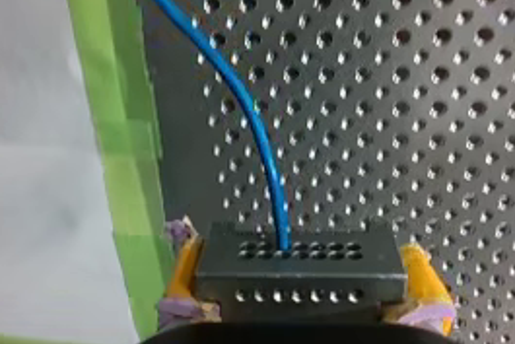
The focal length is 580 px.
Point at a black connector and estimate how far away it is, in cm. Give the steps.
Position in the image: (298, 273)
Endpoints: (197, 272), (403, 272)
Span in the image = 403 - 197 = 206 px
Physical span ~ 4.2 cm
Distance from the camera = focal length * physical span / span in the image = 580 * 4.2 / 206 = 11.8 cm
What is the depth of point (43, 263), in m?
0.449
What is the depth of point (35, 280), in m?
0.462
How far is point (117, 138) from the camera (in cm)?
36.9
